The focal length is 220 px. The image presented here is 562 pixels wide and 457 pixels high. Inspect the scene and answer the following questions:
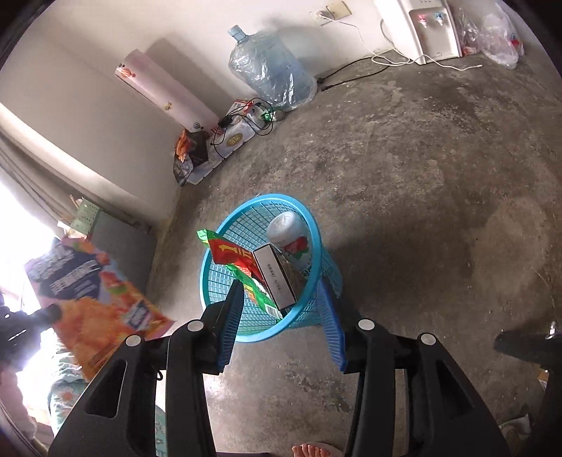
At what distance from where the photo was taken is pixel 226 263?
0.909ft

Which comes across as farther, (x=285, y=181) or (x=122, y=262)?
(x=122, y=262)

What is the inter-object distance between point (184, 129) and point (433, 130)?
112.7cm

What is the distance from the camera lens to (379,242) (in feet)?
1.433

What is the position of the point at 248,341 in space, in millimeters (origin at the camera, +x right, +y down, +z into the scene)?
(-41, 152, 272)

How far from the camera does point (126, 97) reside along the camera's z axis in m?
0.943

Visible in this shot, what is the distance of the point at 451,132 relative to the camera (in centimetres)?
40.4

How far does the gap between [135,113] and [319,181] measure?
126.7cm

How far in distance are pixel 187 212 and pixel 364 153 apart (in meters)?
0.891

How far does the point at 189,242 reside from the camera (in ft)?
3.018

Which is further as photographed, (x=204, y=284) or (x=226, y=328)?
(x=204, y=284)

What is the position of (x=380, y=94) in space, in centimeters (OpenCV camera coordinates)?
(37.8, -51.2, 61.5)

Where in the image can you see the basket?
(225, 281)

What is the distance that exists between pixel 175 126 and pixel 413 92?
4.702 ft

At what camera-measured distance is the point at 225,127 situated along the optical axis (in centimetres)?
98.5

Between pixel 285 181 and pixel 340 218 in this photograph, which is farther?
pixel 285 181

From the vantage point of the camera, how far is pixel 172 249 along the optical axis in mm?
1001

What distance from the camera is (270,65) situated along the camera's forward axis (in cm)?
71.2
